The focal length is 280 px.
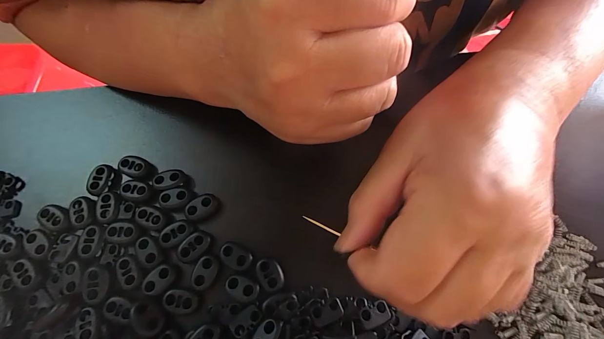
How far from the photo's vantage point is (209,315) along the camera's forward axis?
16.2 centimetres

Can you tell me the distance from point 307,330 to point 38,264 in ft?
0.55

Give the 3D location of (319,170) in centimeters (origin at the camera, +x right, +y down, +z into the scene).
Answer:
(1.8, 0.1, 28.1)

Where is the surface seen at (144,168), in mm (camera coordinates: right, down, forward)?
(-109, -1, 191)

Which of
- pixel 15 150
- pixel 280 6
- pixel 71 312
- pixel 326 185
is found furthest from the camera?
pixel 15 150

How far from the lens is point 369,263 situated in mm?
112

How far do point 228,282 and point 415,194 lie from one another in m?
0.12

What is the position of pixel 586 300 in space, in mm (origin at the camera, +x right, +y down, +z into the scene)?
(169, 78, 165)

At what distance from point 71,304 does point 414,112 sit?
0.700 ft

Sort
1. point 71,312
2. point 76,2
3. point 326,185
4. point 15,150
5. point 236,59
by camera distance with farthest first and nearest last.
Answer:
point 15,150 > point 326,185 > point 76,2 > point 71,312 > point 236,59

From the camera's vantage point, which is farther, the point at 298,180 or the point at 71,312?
the point at 298,180

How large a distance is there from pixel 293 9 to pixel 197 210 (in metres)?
0.14

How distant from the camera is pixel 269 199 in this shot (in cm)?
28.8

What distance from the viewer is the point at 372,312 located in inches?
6.20

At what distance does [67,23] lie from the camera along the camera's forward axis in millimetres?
193

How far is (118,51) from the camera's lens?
0.18 meters

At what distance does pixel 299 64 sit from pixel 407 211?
0.222 feet

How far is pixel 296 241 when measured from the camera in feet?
0.89

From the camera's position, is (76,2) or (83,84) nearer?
(76,2)

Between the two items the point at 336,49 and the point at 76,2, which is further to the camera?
the point at 76,2

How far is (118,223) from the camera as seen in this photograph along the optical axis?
0.585 feet

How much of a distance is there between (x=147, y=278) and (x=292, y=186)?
6.09 inches

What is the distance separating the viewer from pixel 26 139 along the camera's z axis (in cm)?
48.5
